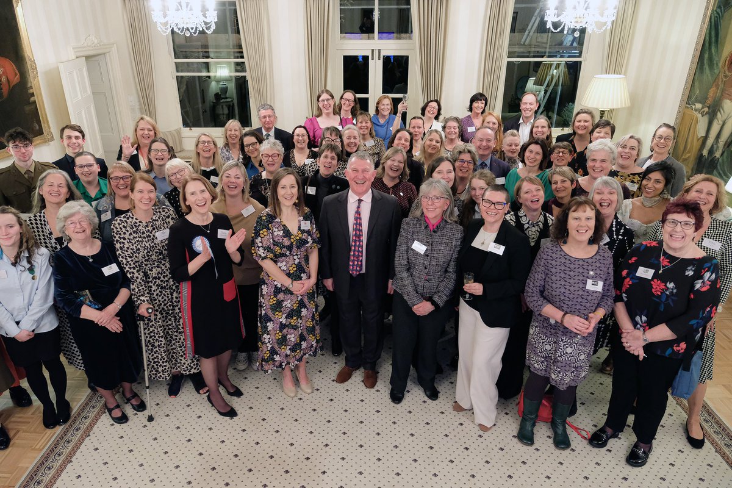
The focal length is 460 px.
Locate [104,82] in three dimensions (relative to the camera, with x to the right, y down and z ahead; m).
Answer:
(-4.44, -2.73, 7.80)

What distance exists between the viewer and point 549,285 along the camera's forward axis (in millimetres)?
2834

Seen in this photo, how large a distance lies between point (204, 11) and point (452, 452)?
8.58 m

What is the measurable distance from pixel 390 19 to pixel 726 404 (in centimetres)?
746

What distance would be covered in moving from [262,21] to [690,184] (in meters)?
7.06

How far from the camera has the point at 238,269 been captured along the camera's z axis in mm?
3592

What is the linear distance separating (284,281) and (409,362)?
1.13 meters

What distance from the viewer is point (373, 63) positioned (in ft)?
28.1

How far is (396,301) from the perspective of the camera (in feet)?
11.0

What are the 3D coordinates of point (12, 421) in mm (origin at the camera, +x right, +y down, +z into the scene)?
(-2607, 1307, 3395)

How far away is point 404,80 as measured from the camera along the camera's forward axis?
8.66 meters

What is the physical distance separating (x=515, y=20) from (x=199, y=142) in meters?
6.30

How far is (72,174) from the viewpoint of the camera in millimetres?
4391

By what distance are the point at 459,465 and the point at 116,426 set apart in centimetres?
248

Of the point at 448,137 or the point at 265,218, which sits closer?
the point at 265,218

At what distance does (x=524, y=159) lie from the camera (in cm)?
425

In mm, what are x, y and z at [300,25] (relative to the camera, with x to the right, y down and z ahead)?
(-1109, -3689, 7785)

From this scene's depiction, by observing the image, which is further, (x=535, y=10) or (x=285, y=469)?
(x=535, y=10)

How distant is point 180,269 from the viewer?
2.97m

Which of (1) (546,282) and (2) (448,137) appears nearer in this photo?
(1) (546,282)

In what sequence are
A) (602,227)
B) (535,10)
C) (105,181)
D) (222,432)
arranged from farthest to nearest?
(535,10) → (105,181) → (222,432) → (602,227)

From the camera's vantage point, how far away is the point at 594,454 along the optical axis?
3.12 metres

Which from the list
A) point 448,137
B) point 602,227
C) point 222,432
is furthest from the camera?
point 448,137
